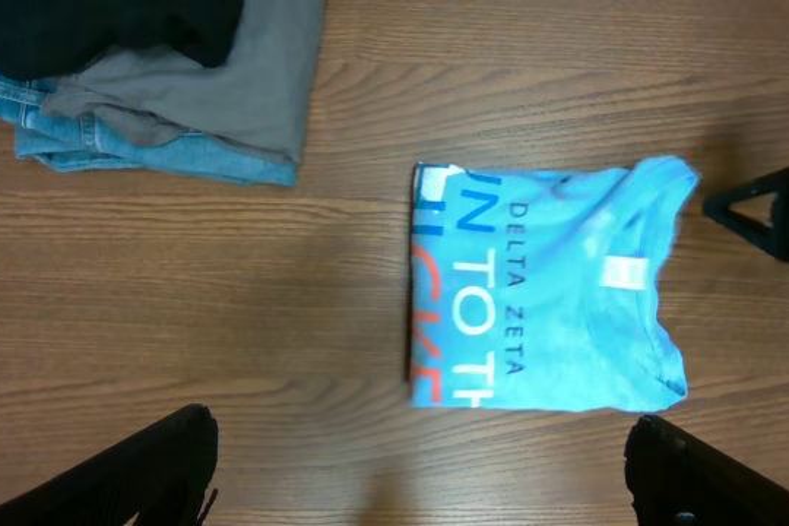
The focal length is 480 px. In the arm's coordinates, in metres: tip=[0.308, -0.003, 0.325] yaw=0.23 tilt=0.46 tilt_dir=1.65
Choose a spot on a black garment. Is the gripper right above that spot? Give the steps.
Black garment: pixel (38, 37)
Spot straight below the gripper: (396, 300)
Gap right in the image ~ -0.232 m
Gap up in the image ~ 0.175 m
Image right, in the arm's axes = (cos(yaw), sin(yaw)) = (cos(0.23), sin(0.23)) = (0.974, 0.228)
Image up, in the arm's axes = (-sin(yaw), cos(yaw)) = (-0.228, 0.974)
Move = gap right * image right + gap up * image up = -0.232 * (0.974, 0.228) + 0.175 * (-0.228, 0.974) = (-0.266, 0.118) m
Target = tip + move = (0.308, -0.003) + (-0.266, 0.118) = (0.042, 0.115) m
Length of the move = sqrt((-0.266)**2 + 0.118**2) = 0.291 m
Lined up (within 0.02 m)? 0.291 >= 0.02, so no
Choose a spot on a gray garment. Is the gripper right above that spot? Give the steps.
Gray garment: pixel (155, 95)
Spot straight below the gripper: (396, 300)
Gap right in the image ~ -0.178 m
Gap up in the image ~ 0.153 m
Image right, in the arm's axes = (cos(yaw), sin(yaw)) = (cos(0.23), sin(0.23)) = (0.974, 0.228)
Image up, in the arm's axes = (-sin(yaw), cos(yaw)) = (-0.228, 0.974)
Move = gap right * image right + gap up * image up = -0.178 * (0.974, 0.228) + 0.153 * (-0.228, 0.974) = (-0.208, 0.108) m
Target = tip + move = (0.308, -0.003) + (-0.208, 0.108) = (0.100, 0.105) m
Length of the move = sqrt((-0.208)**2 + 0.108**2) = 0.234 m
Lined up (within 0.02 m)? 0.234 >= 0.02, so no
